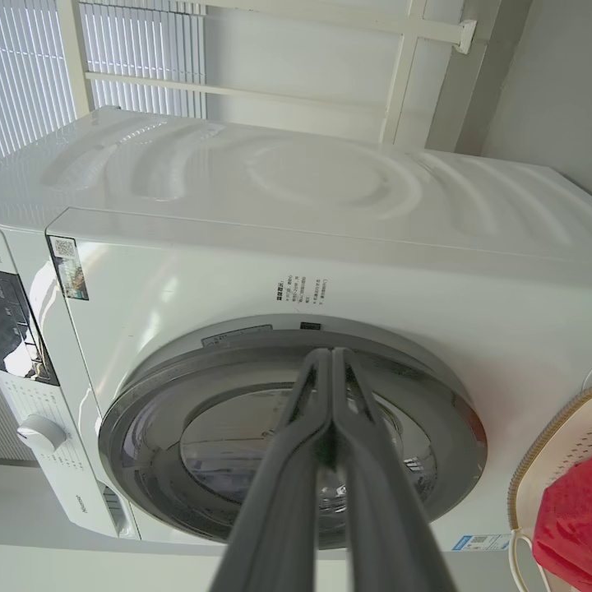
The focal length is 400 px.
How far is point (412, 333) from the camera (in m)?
0.42
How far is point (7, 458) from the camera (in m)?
1.98
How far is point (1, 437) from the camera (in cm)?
189.0
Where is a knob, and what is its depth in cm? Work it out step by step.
Location: (39, 432)
Opposite edges: (24, 420), (57, 448)
Apparent span = √((57 − 24)² + (448 − 420)²) = 43 px
Actual span ≈ 5.7 cm
Distance = focal length × actual span / apparent span = 400 × 5.7 / 43 = 53.0 cm
